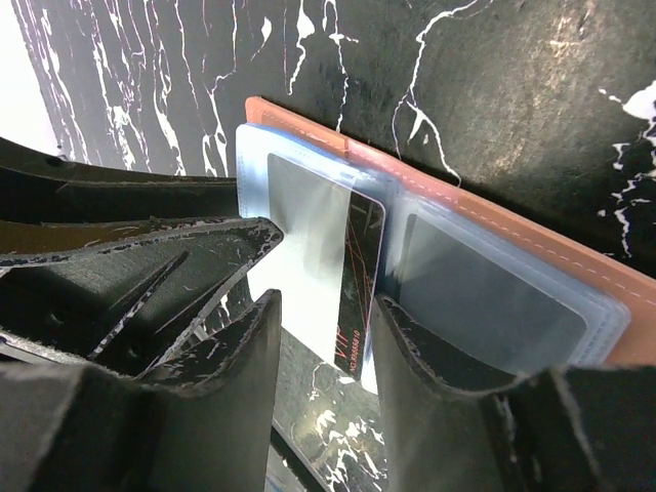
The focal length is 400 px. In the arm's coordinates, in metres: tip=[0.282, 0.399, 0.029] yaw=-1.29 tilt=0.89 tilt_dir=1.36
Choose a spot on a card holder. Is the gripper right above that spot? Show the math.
Card holder: pixel (622, 286)
Where the gripper would land: (339, 296)
Error right in the picture: about 0.081 m
Error up in the picture: about 0.039 m
Picture right, in the arm's axes = (cos(yaw), sin(yaw)) = (cos(-1.29), sin(-1.29)) = (0.277, -0.961)
Picture up, in the arm's axes = (-sin(yaw), cos(yaw)) = (0.961, 0.277)
Move = error right * picture right + error up * picture up = 0.081 * (0.277, -0.961) + 0.039 * (0.961, 0.277) = (0.060, -0.067) m
Target = tip + move = (0.282, 0.399) + (0.060, -0.067) = (0.342, 0.332) m
Length of the move = sqrt(0.060^2 + (-0.067)^2) = 0.090 m
Lined up (within 0.02 m)? 0.090 >= 0.02, so no
